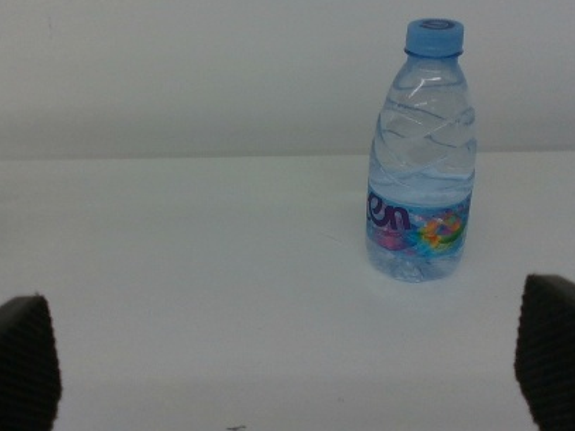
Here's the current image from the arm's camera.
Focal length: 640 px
Where would the blue cap seen at x=436, y=35 land, top or bottom, once the image is given a quarter-turn clockwise?
Bottom
Quick one, camera's view: which side of the blue cap seen at x=436, y=35 is closer to the gripper, left or right?
Left
